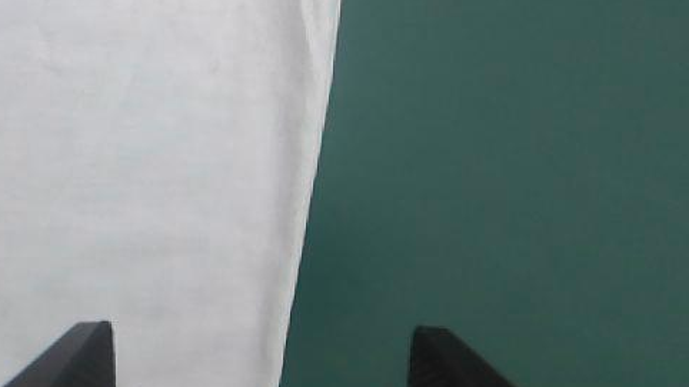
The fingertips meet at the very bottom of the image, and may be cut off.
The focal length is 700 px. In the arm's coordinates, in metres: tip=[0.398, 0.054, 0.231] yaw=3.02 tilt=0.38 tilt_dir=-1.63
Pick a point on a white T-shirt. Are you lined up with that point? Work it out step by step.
White T-shirt: pixel (63, 80)
Spot straight below the gripper: (264, 279)
Gap right in the image ≈ -0.079 m
Gap up in the image ≈ 0.074 m
Image right, in the arm's axes = (cos(yaw), sin(yaw)) = (cos(3.02), sin(3.02)) = (-0.993, 0.121)
Image up, in the arm's axes = (-sin(yaw), cos(yaw)) = (-0.121, -0.993)
Move = gap right × image right + gap up × image up = -0.079 × (-0.993, 0.121) + 0.074 × (-0.121, -0.993) = (0.069, -0.083) m
New position = tip + move = (0.398, 0.054) + (0.069, -0.083) = (0.467, -0.029) m
Length of the move = √(0.069² + (-0.083)²) = 0.108 m
Lined up (within 0.02 m)? 0.108 ≥ 0.02, so no
